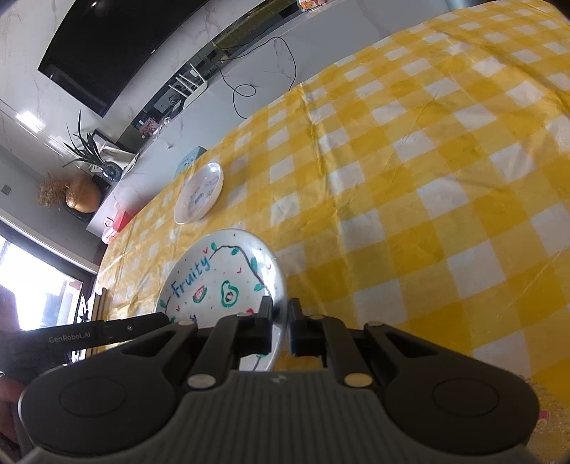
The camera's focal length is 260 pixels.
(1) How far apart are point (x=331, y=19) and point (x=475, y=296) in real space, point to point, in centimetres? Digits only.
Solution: 136.1
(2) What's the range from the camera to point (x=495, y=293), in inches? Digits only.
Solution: 4.2
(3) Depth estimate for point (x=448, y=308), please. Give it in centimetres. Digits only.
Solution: 12.2
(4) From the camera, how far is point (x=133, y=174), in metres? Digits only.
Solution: 1.591
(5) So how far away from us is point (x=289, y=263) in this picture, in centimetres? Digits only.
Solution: 20.8
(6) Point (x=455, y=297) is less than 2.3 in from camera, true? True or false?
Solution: False
